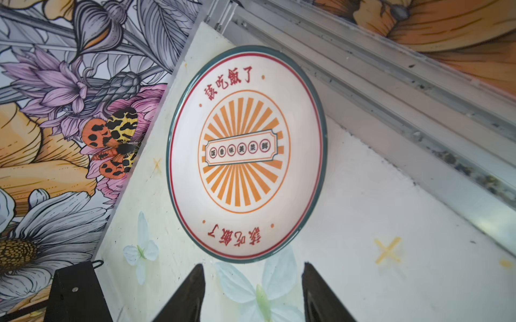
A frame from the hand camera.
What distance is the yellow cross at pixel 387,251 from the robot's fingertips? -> ~0.106 m
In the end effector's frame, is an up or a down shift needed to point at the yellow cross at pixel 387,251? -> down
